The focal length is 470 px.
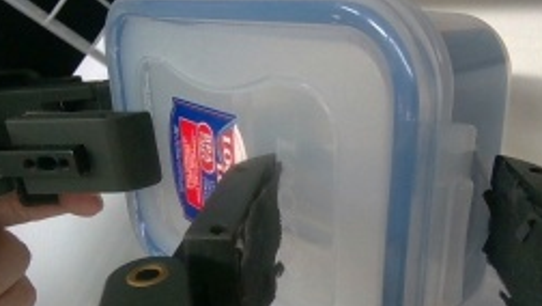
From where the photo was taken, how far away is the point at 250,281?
0.245 feet

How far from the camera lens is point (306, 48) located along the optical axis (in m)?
0.085

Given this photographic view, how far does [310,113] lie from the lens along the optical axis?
88 millimetres

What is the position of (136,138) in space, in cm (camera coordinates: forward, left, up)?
(14.8, 4.0, 0.4)

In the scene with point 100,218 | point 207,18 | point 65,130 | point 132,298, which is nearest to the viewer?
point 132,298

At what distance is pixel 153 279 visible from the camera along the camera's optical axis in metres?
0.068

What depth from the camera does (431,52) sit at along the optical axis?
70mm

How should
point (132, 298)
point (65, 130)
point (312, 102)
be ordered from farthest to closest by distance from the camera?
point (65, 130) → point (312, 102) → point (132, 298)

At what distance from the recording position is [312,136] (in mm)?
89

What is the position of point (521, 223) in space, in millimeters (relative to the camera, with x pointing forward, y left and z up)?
(79, -45, -13)

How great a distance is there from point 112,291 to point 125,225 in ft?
0.851

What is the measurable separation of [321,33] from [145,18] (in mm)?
84

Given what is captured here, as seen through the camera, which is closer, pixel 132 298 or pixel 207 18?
pixel 132 298

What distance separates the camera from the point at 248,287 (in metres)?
0.073

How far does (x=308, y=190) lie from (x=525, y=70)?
0.118 metres

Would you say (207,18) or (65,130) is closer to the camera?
(207,18)

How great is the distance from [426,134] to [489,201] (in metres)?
0.034

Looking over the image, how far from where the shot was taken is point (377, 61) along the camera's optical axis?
0.073 meters

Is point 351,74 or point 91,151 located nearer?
point 351,74

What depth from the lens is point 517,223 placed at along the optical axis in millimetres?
80

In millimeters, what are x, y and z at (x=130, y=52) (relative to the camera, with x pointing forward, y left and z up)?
(172, 48, 35)

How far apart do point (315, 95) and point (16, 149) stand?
0.102m
